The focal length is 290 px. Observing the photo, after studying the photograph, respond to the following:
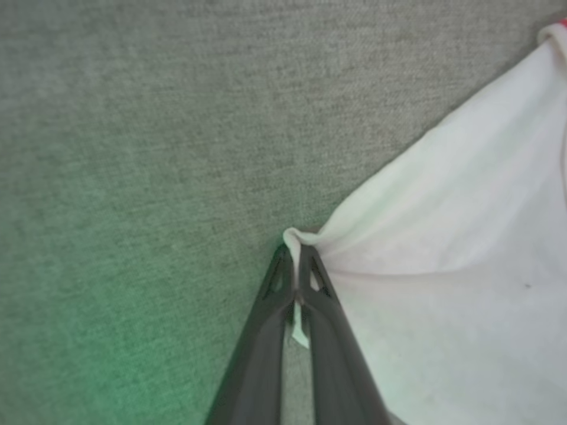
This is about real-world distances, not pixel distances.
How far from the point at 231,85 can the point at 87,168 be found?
0.04 m

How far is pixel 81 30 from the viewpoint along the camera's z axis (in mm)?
64

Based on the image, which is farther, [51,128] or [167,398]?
[167,398]

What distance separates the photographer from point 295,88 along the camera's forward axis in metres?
0.07

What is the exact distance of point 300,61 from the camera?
0.228 feet

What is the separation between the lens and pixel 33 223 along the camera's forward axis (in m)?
0.07

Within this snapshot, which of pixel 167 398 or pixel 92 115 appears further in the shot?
pixel 167 398

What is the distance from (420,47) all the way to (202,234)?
0.254 feet

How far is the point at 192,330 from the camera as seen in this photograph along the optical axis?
0.278 ft

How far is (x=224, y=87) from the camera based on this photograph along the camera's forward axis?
0.07m

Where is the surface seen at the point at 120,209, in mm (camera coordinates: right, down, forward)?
(-41, -1, 74)

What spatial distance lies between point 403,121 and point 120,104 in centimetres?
7.3

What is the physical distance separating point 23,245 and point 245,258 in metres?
0.06

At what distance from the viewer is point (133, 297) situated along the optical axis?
80 mm

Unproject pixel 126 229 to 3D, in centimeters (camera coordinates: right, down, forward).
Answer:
(-4.0, 0.4, 7.5)

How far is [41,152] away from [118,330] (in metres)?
0.05

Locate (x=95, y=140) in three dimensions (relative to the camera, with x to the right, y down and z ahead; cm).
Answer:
(-4.5, -1.7, 7.0)

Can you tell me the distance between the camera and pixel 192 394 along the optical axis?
0.298 feet

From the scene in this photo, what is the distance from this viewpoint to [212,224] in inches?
3.04

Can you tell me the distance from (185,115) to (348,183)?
4.7 centimetres
